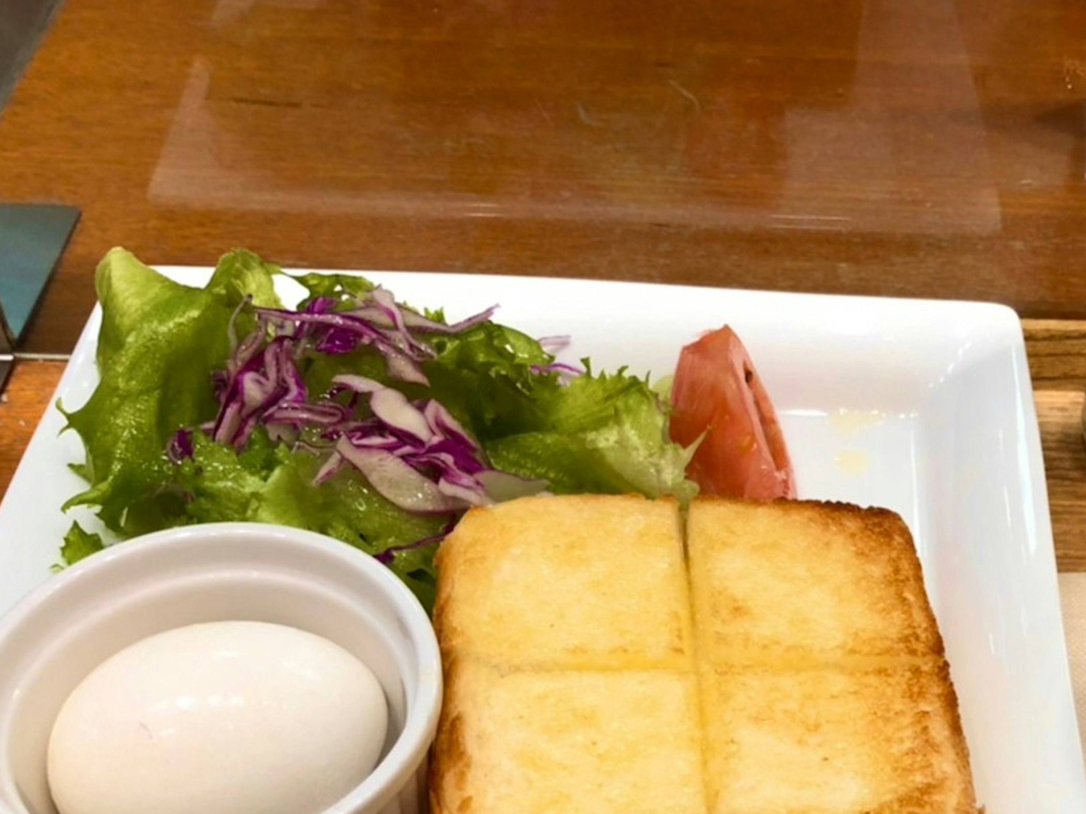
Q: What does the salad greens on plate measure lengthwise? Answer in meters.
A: Roughly 0.14 meters at its longest.
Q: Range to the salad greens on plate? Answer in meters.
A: Estimated at 0.45 meters.
